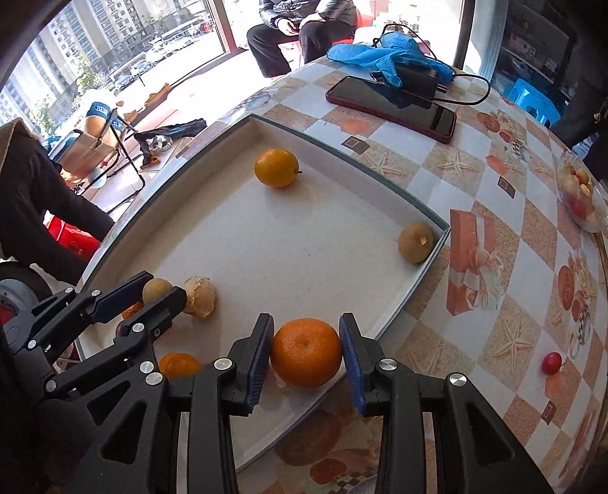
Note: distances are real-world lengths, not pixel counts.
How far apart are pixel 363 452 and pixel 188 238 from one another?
21.4 cm

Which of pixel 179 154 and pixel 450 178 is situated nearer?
pixel 450 178

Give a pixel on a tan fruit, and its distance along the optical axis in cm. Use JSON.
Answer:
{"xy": [416, 242], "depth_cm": 14.1}

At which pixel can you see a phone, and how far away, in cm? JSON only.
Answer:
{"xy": [391, 108], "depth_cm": 21.7}

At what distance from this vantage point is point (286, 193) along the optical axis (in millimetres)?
189

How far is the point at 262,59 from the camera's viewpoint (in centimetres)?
102.8

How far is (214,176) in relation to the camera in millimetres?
204

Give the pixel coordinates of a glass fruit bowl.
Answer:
[581,198]

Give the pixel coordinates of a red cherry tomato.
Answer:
(551, 362)

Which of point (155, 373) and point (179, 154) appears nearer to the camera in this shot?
point (155, 373)

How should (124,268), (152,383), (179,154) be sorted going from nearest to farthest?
(152,383)
(124,268)
(179,154)

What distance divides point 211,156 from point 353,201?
136mm

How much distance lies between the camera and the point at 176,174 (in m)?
0.18

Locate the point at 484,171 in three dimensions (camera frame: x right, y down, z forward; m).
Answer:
(0.187, -0.091, 0.183)

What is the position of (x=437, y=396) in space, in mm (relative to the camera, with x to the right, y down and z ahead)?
(46, 49, 62)

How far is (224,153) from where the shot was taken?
0.20 m

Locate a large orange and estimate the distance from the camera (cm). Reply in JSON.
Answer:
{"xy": [306, 353], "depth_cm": 9.4}

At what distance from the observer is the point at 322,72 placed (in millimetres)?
271

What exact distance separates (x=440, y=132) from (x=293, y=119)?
16.5 cm

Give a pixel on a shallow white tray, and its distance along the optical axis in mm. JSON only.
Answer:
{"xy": [380, 279], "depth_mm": 156}

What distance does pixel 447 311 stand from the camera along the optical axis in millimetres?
142

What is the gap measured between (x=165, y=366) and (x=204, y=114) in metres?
1.47

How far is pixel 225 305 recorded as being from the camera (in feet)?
0.53
